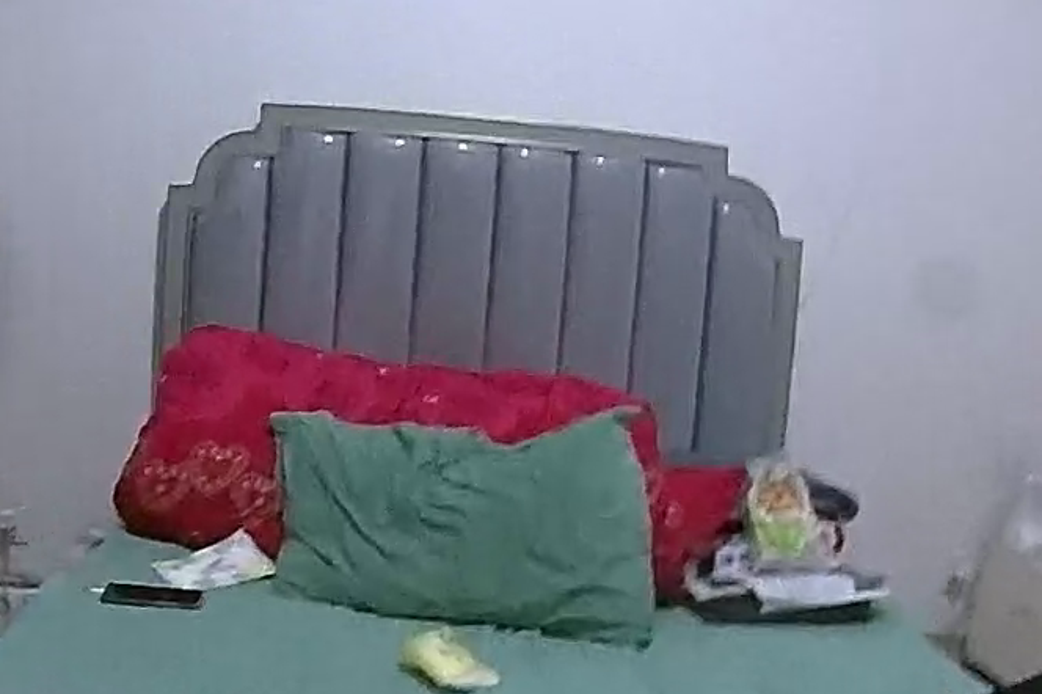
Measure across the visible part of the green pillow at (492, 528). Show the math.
Actual span ≈ 59.5 cm
Edges: (284, 527), (648, 529)
Span in the image = √((648 − 284)² + (529 − 527)²) = 364 px
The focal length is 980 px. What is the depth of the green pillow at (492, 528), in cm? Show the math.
Depth = focal length × actual span ÷ span in the image = 980 × 59.5 ÷ 364 = 160.2 cm
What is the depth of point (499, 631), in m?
1.431
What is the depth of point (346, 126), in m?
2.056
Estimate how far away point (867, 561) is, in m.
2.267
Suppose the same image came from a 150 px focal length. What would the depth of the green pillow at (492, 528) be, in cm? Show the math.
Depth = focal length × actual span ÷ span in the image = 150 × 59.5 ÷ 364 = 24.5 cm
